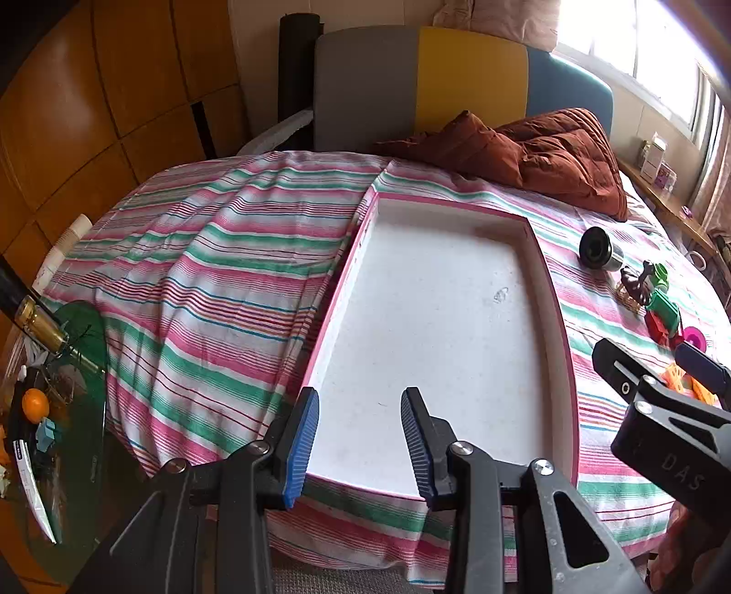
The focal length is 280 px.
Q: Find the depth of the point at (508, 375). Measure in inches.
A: 7.7 inches
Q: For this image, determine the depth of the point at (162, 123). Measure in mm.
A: 650 millimeters
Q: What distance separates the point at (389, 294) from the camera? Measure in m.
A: 0.249 meters
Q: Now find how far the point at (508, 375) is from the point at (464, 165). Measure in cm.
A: 35.7 centimeters
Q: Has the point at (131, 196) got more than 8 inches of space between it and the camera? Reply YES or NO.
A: YES
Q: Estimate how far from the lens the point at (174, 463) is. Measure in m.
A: 0.063 meters
